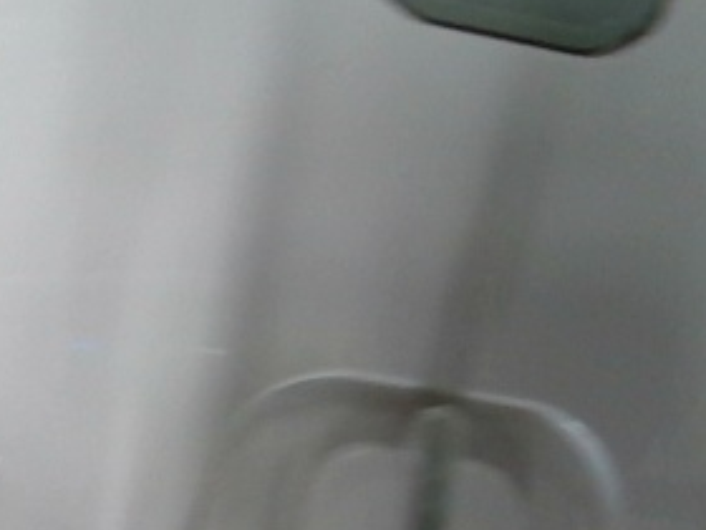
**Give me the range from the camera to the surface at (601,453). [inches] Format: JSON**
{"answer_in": 8.8}

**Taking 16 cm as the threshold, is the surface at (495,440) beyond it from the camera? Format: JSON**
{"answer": true}

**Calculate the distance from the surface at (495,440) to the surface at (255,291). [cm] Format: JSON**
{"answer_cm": 6.2}

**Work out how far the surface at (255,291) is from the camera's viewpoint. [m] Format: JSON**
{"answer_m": 0.208}

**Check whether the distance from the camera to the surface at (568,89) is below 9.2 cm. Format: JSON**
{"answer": false}

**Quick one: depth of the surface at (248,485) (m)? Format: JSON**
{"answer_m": 0.205}

